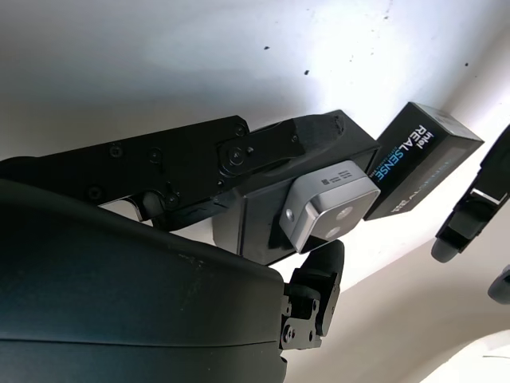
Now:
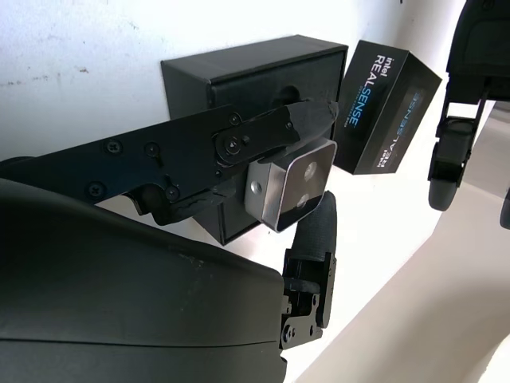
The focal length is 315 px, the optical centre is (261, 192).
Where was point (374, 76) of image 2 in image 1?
[411, 144]
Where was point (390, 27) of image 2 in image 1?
[445, 85]
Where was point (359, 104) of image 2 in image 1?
[389, 163]
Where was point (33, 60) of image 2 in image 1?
hidden
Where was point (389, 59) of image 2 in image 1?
[429, 134]
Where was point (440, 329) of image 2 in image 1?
[421, 316]
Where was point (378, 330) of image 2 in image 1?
[365, 303]
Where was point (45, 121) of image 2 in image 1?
hidden
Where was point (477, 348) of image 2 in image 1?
[449, 339]
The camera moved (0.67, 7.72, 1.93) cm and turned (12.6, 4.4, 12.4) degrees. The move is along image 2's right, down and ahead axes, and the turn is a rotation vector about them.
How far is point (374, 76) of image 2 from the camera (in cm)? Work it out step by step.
In image 1: (411, 144)
Lens distortion: small
With the camera's turn undone = (411, 144) rotated by (-12.6, -4.4, -12.4) degrees = (374, 187)
Parallax in y = 187 - 76 = 111 px
Pixels from centre = 187 - 192 = -5 px
Depth = (focal length · move down - pixels from centre · move ahead) / parallax = (315 · 7.72 - (-5) · 1.93) / 111 = (2431.8 - (-9.65)) / 111 = 2441.45 / 111 = 22.0 cm
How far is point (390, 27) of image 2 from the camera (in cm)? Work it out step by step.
In image 1: (445, 85)
Lens distortion: small
With the camera's turn undone = (445, 85) rotated by (-12.6, -4.4, -12.4) degrees = (387, 129)
Parallax in y = 129 - 27 = 102 px
Pixels from centre = 129 - 192 = -63 px
Depth = (focal length · move down - pixels from centre · move ahead) / parallax = (315 · 7.72 - (-63) · 1.93) / 102 = (2431.8 - (-121.59)) / 102 = 2553.39 / 102 = 25.0 cm
